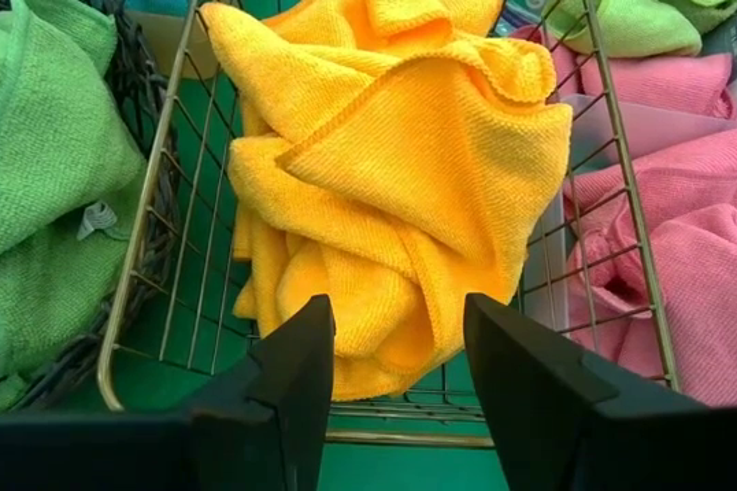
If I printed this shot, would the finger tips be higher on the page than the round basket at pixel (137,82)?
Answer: no
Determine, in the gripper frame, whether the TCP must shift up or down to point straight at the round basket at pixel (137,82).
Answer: up
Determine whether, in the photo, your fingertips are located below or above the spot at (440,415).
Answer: above
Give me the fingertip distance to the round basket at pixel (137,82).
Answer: ~224 mm
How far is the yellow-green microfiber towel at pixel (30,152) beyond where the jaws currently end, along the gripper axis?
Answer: ~92 mm
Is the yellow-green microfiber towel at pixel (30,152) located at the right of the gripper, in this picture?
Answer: no
